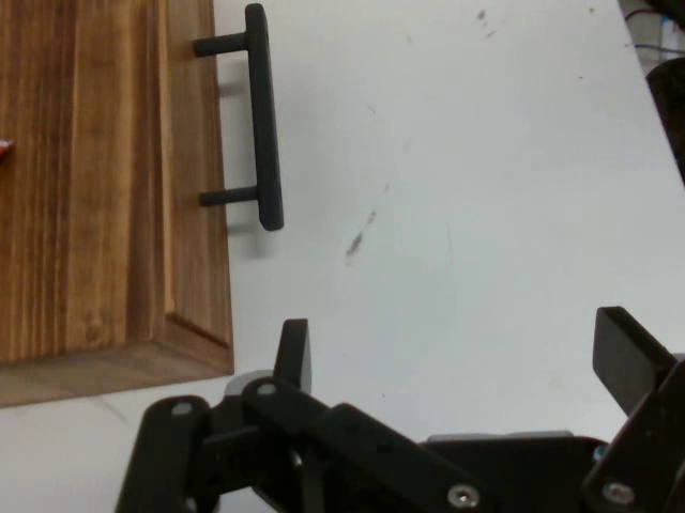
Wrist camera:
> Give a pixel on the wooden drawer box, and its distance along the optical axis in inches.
(x=97, y=192), 14.7 in
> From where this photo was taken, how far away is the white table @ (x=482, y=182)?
19.1 in
